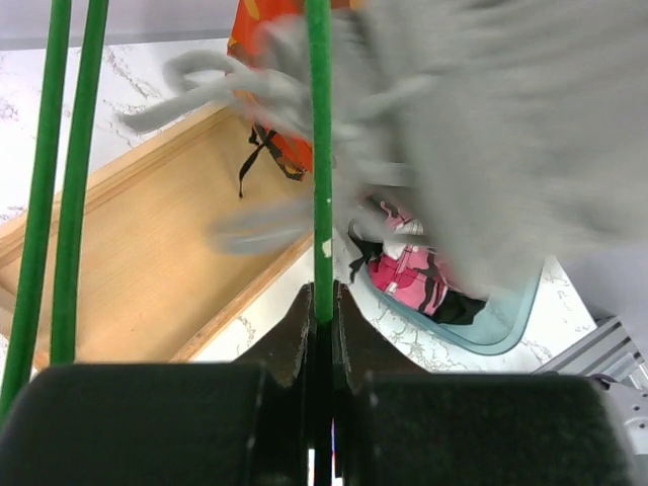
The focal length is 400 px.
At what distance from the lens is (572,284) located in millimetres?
781

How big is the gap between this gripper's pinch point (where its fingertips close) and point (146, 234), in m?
0.42

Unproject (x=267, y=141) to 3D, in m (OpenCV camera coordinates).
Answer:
(-0.074, -0.123, 0.473)

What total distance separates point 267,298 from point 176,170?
21.6 cm

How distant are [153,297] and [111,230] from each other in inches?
3.94

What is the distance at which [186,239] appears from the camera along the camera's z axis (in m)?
0.51

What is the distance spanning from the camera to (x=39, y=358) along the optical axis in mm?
379

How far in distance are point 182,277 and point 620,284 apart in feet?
2.43

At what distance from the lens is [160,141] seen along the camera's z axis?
19.92 inches

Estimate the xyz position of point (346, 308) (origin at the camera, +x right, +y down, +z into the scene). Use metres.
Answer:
(0.005, 0.019, 0.119)

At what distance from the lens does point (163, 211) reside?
51.7 centimetres

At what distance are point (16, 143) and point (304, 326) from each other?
56.8 centimetres

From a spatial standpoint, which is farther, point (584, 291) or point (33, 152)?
point (584, 291)

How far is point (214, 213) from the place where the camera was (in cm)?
53.9

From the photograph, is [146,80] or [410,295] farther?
[146,80]

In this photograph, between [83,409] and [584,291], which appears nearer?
[83,409]

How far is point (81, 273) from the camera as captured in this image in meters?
0.46

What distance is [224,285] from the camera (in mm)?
508

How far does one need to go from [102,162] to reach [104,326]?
0.719ft

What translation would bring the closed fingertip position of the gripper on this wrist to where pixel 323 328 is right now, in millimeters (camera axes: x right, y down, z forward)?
(0, 3, -46)

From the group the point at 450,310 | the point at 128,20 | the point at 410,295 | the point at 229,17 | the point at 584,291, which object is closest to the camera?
the point at 410,295

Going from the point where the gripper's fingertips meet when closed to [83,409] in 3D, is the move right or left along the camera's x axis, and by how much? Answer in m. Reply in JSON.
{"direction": "left", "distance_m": 0.019}

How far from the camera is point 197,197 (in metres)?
0.54

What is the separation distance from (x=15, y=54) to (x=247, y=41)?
361 mm

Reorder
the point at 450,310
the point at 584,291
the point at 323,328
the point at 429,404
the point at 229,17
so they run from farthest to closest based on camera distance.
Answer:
the point at 584,291 > the point at 229,17 > the point at 450,310 > the point at 323,328 > the point at 429,404

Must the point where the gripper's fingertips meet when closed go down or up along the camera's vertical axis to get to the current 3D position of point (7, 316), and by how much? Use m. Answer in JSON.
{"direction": "down", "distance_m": 0.051}

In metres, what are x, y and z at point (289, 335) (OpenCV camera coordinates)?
(-0.010, 0.022, 0.096)
